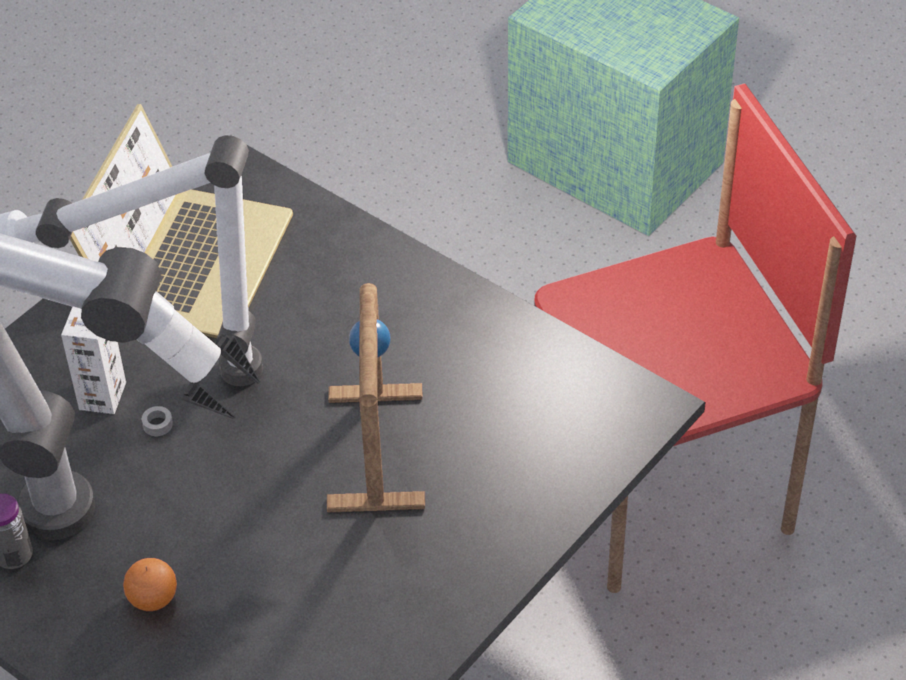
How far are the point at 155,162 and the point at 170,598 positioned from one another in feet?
3.037

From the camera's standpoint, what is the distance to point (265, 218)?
147.91 inches

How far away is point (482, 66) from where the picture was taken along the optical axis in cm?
503.0

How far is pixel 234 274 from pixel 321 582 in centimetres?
51.9

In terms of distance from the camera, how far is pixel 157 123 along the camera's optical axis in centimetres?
491.0

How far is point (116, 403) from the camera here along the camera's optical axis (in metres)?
3.470

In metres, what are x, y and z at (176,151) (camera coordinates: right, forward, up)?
(-0.660, 4.843, 0.449)

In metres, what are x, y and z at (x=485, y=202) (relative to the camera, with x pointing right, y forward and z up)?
(0.076, 4.707, 0.318)

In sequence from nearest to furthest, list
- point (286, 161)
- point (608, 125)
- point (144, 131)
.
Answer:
point (144, 131) → point (608, 125) → point (286, 161)

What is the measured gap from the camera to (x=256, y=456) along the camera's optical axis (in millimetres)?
3397

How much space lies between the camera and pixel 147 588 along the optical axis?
314.1cm

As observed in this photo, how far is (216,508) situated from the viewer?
10.911 feet

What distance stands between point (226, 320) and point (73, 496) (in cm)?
38.7

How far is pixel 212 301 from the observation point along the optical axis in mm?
3619

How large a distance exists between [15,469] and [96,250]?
52.3 centimetres

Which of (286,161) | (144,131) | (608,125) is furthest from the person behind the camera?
(286,161)

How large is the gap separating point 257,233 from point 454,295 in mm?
391

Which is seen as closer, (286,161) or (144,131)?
(144,131)

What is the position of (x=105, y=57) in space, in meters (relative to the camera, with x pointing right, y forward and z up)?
(-0.870, 5.077, 0.705)

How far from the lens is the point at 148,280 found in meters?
2.916

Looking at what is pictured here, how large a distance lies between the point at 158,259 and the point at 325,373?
41.3cm

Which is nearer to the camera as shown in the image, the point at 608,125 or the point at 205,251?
the point at 205,251

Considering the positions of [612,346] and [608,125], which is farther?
[608,125]
